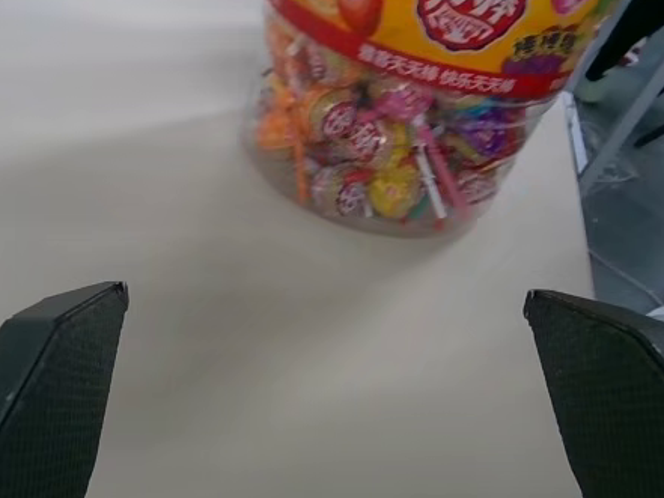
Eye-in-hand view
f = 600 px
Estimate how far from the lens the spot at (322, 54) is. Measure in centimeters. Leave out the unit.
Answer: 21.8
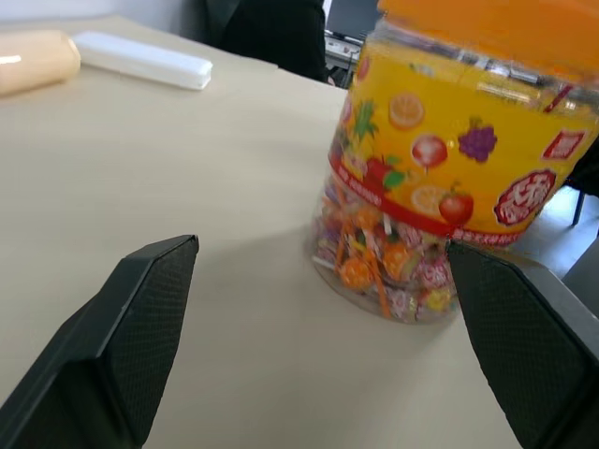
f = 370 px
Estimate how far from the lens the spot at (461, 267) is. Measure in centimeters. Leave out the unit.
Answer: 9.7
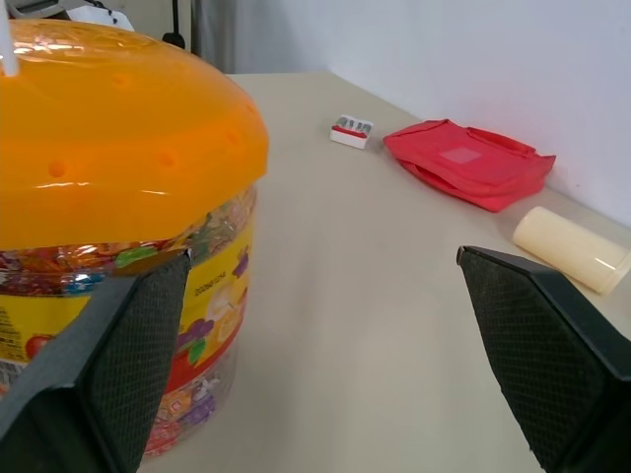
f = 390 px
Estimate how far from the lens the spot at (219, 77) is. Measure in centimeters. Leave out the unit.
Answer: 15.9
